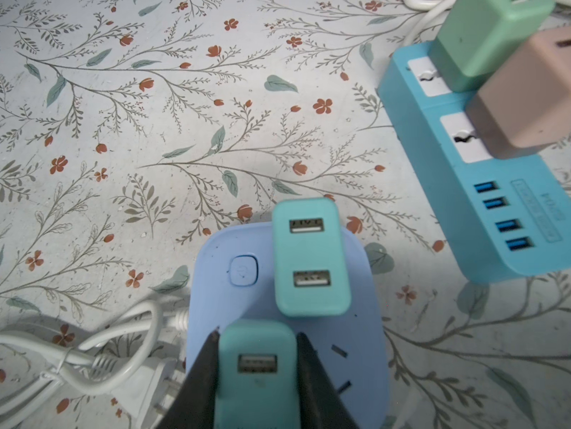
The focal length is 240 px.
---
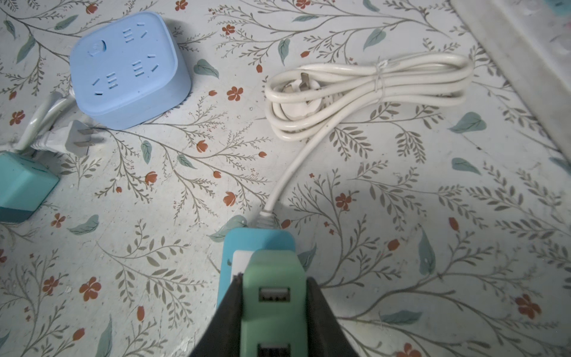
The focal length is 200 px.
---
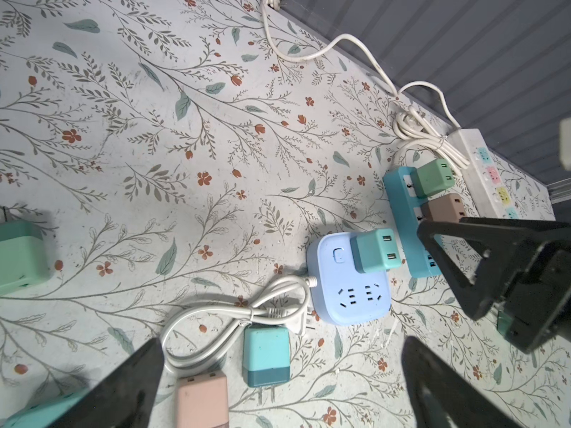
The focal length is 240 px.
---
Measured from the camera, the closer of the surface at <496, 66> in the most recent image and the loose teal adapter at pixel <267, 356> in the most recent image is the loose teal adapter at pixel <267, 356> in the most recent image.
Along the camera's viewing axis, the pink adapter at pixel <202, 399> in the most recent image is 19.4 centimetres out.
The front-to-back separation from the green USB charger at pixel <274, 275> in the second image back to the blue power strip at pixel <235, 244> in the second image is 5.4 centimetres.
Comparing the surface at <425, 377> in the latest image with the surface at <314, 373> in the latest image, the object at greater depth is the surface at <314, 373> in the latest image.
